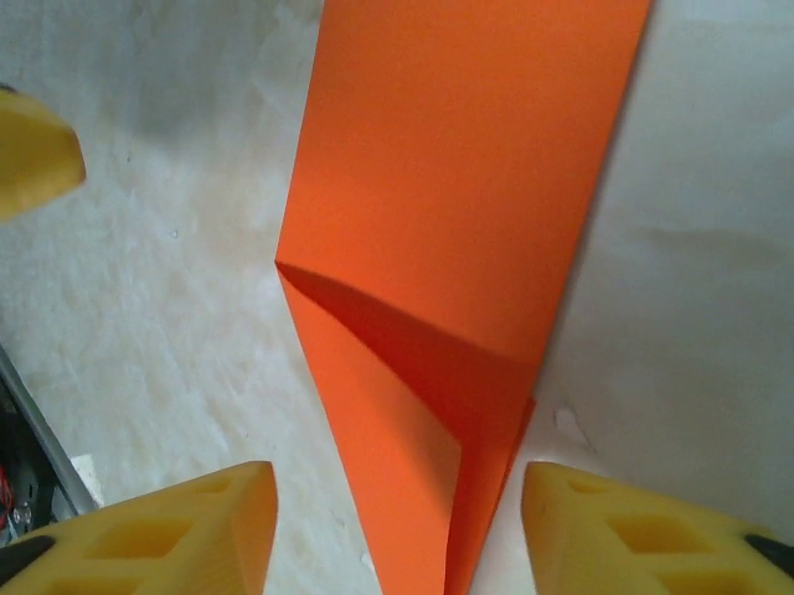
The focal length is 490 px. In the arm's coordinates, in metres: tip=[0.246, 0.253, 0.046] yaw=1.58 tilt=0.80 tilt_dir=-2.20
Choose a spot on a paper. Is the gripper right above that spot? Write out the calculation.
Paper: pixel (467, 186)
Spot straight below the gripper: (486, 445)
Offset right in the picture ≈ -0.005 m
Offset up in the picture ≈ 0.064 m
Picture right, in the arm's axes = (cos(yaw), sin(yaw)) = (cos(1.58), sin(1.58)) = (-0.009, 1.000)
Picture up, in the arm's axes = (-sin(yaw), cos(yaw)) = (-1.000, -0.009)
Move = offset right × picture right + offset up × picture up = -0.005 × (-0.009, 1.000) + 0.064 × (-1.000, -0.009) = (-0.064, -0.006) m
New position = tip + move = (0.246, 0.253) + (-0.064, -0.006) = (0.182, 0.247) m
Length of the move = √((-0.064)² + (-0.006)²) = 0.064 m
Lined up (within 0.02 m)? 0.064 ≥ 0.02, so no
